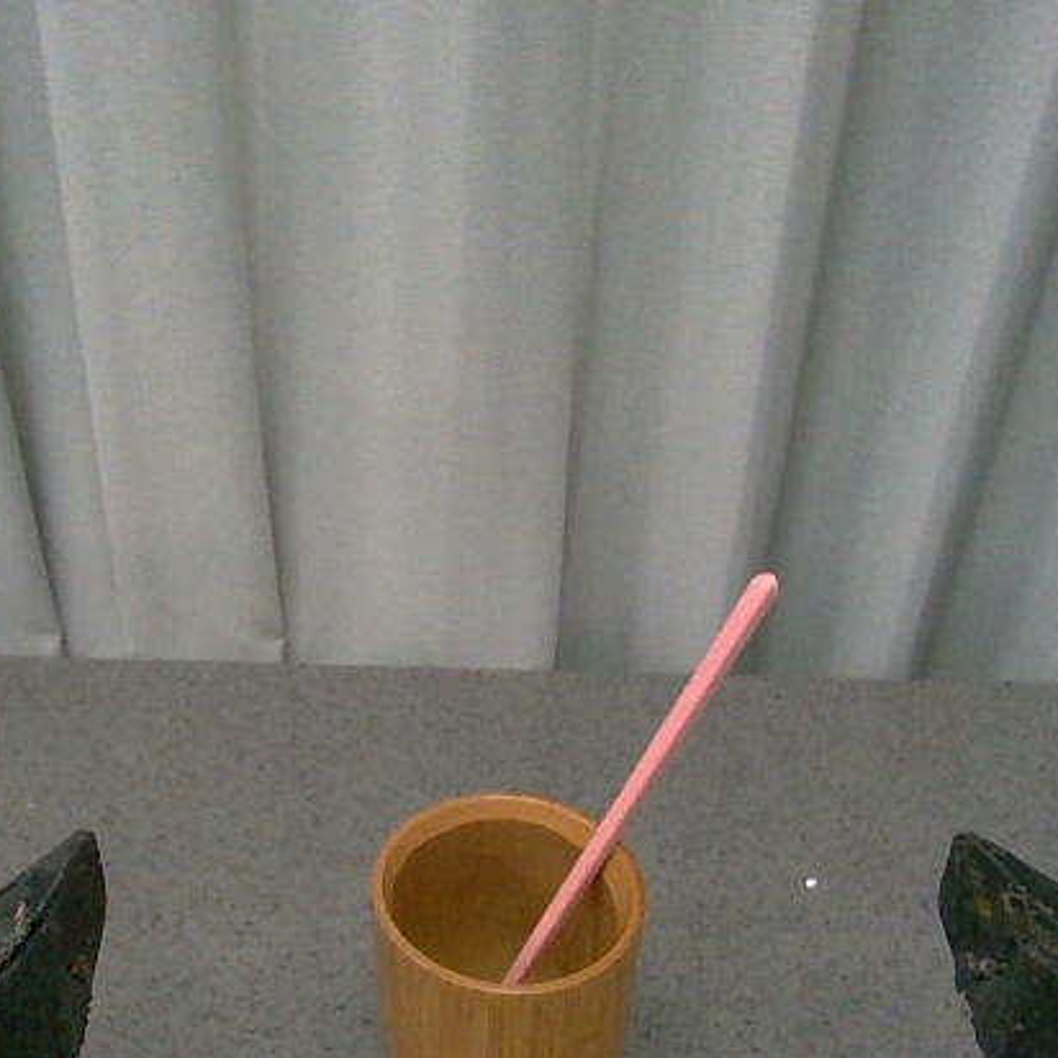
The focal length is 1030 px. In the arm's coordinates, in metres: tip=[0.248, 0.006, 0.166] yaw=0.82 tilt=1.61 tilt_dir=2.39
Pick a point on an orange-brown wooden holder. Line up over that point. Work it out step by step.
Orange-brown wooden holder: at (504, 1043)
Spot straight below the gripper: below the image
Gap right in the image ≈ 0.012 m
Gap up in the image ≈ 0.119 m
Image right, in the arm's axes = (cos(yaw), sin(yaw)) = (cos(0.82), sin(0.82)) = (0.682, 0.731)
Image up, in the arm's axes = (-sin(yaw), cos(yaw)) = (-0.731, 0.682)
Move = gap right * image right + gap up * image up = 0.012 * (0.682, 0.731) + 0.119 * (-0.731, 0.682) = (-0.079, 0.090) m
Target = tip + move = (0.248, 0.006) + (-0.079, 0.090) = (0.169, 0.096) m
Distance to move = sqrt((-0.079)^2 + 0.090^2) = 0.120 m
Lined up to begin with (within 0.02 m)? 0.120 >= 0.02, so no
